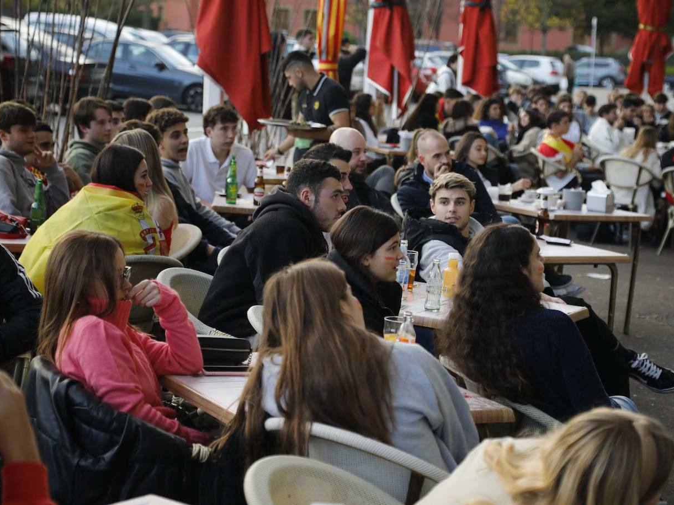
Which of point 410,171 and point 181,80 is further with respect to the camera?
point 181,80

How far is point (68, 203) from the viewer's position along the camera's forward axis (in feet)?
29.7

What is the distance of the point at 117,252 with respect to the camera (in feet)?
19.9

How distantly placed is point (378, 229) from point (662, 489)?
143 inches

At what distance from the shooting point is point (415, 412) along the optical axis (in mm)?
5073

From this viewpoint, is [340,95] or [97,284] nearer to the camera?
[97,284]

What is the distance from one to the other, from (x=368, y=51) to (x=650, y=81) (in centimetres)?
920

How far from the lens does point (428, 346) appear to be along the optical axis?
28.7 ft

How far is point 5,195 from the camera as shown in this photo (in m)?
11.1

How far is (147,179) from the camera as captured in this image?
31.3ft

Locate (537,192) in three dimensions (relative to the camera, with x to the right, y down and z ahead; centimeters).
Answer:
(173, -52, 1564)

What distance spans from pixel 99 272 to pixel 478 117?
60.8 feet

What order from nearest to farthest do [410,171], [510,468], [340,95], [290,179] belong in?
[510,468] < [290,179] < [410,171] < [340,95]

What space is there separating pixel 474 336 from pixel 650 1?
78.1ft

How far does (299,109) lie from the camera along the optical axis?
19581 millimetres

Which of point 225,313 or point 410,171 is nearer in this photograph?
point 225,313

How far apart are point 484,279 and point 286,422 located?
194cm

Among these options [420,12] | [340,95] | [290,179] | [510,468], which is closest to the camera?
[510,468]

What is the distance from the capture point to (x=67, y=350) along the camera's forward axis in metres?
5.76

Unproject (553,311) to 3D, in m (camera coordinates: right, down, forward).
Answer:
(0.78, 0.21, 6.50)

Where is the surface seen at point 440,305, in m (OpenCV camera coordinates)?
(0.49, 0.25, 8.57)

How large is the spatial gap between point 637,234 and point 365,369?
10720mm

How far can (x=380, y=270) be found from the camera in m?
7.39
